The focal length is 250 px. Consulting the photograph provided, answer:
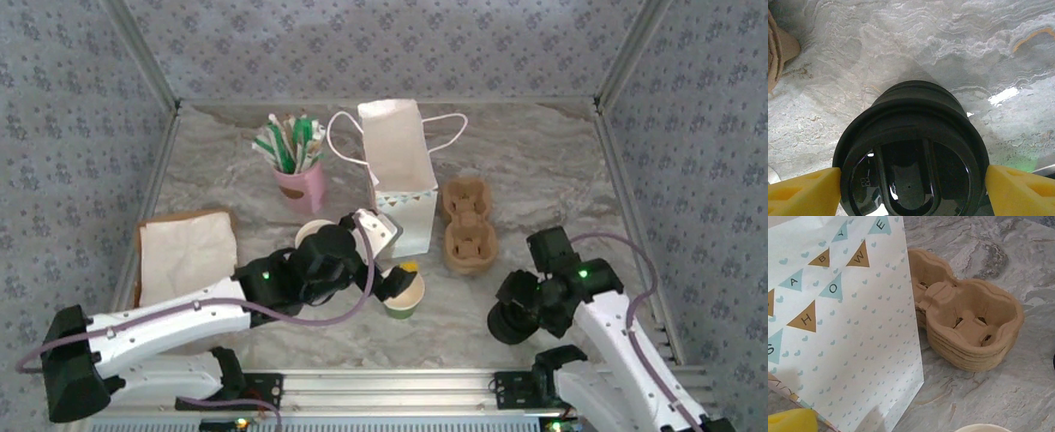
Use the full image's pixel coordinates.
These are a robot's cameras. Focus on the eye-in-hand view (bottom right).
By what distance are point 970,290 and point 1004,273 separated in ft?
0.531

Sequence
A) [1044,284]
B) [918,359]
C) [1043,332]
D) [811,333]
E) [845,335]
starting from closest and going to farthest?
[811,333] → [845,335] → [918,359] → [1043,332] → [1044,284]

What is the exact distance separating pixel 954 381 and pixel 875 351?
0.170m

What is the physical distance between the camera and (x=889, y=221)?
0.479 ft

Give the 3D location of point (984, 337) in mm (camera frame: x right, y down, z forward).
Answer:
(95, 18, 314)

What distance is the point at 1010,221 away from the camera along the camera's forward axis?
55.5cm

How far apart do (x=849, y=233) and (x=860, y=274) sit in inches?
1.10

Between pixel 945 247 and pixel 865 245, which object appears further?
pixel 945 247

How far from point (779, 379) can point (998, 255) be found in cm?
46.1

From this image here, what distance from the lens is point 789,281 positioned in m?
0.113

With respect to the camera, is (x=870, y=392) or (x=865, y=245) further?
(x=870, y=392)

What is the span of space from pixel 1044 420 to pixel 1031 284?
24.5 cm

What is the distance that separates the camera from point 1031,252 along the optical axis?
0.482m

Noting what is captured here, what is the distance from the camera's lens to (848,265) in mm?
139

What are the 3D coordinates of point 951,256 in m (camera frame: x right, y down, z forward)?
(0.080, -0.135, 0.497)

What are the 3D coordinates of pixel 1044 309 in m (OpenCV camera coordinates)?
(0.221, -0.025, 0.392)

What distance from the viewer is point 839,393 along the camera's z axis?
0.581ft

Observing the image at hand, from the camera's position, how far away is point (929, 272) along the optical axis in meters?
0.371

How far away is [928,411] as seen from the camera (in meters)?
0.311

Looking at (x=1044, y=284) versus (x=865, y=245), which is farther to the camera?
(x=1044, y=284)

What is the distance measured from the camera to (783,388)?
13.2 centimetres

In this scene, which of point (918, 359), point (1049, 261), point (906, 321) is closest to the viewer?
point (906, 321)

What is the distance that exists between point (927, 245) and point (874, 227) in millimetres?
407
